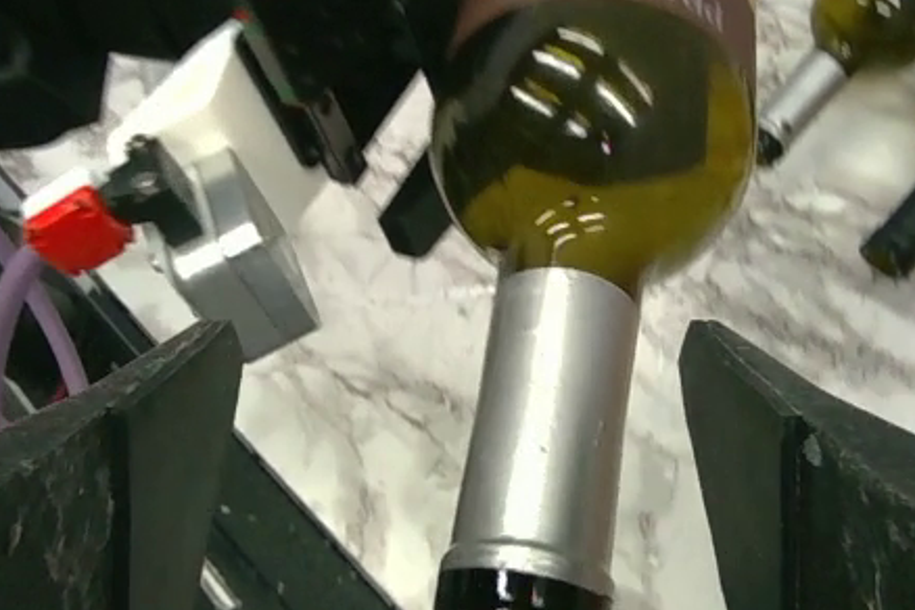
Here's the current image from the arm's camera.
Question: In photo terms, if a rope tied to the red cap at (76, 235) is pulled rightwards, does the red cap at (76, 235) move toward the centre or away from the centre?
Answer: Toward the centre

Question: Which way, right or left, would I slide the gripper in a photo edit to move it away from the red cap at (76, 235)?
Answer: Right

